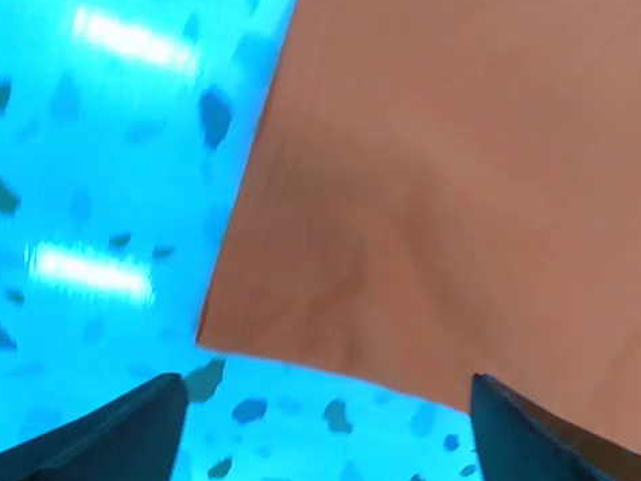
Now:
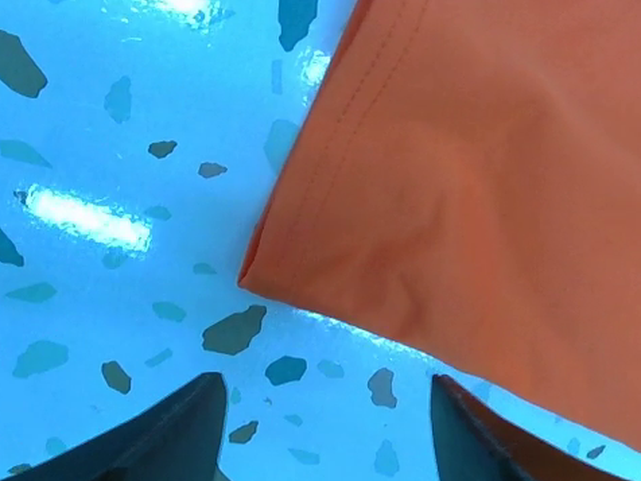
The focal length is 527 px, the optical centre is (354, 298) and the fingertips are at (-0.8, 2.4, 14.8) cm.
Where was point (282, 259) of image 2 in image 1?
[230, 316]
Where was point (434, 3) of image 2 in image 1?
[322, 100]
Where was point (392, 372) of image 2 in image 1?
[344, 402]
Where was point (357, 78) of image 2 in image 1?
[270, 165]
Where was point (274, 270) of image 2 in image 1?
[224, 326]
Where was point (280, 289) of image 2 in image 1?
[233, 342]
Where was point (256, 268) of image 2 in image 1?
[209, 327]
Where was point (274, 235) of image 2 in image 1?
[220, 297]
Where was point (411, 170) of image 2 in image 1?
[329, 230]
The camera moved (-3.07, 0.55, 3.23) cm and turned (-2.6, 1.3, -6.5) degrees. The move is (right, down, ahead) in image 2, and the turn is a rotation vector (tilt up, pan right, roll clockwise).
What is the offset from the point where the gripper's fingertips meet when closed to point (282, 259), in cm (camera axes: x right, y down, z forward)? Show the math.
In image 1: (230, 316)
Lens distortion: small
Without the rotation = (230, 316) rotated by (2.6, -1.3, 6.5) degrees = (217, 277)
Shift in x = 217 - 282 = -65 px
Pixels from centre = 217 - 354 = -137 px
Depth = (focal length × move right - pixels from centre × move ahead) / shift = (527 × (-3.07) - (-137) × 3.23) / (-65) = (-1617.89 - (-442.51)) / (-65) = -1175.38 / (-65) = 18.1 cm
Right of the camera = (x - centre x) × depth / focal length = (282 - 354) × 18.1 / 527 = -2.5 cm
Down from the camera = (y - centre y) × depth / focal length = (259 - 298) × 18.1 / 527 = -1.3 cm
From the fingertips = (right, down, depth) - fingertips = (-2.5, -1.3, 18.1) - (-0.8, 2.4, 14.8) = (-1.7, -3.7, 3.3) cm
Is that point where the fingertips would close? no
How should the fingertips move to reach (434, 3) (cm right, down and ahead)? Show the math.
In image 1: (322, 100)
Lens distortion: small
Without the rotation = (322, 100) rotated by (2.6, -1.3, 6.5) degrees = (334, 69)
Shift in x = 334 - 434 = -100 px
Pixels from centre = 334 - 354 = -20 px
Depth = (focal length × move right - pixels from centre × move ahead) / shift = (527 × (-3.07) - (-20) × 3.23) / (-100) = (-1617.89 - (-64.6)) / (-100) = -1553.29 / (-100) = 15.5 cm
Right of the camera = (x - centre x) × depth / focal length = (434 - 354) × 15.5 / 527 = 2.4 cm
Down from the camera = (y - centre y) × depth / focal length = (3 - 298) × 15.5 / 527 = -8.7 cm
From the fingertips = (right, down, depth) - fingertips = (2.4, -8.7, 15.5) - (-0.8, 2.4, 14.8) = (3.2, -11.1, 0.7) cm
Is that point where the fingertips would close? no
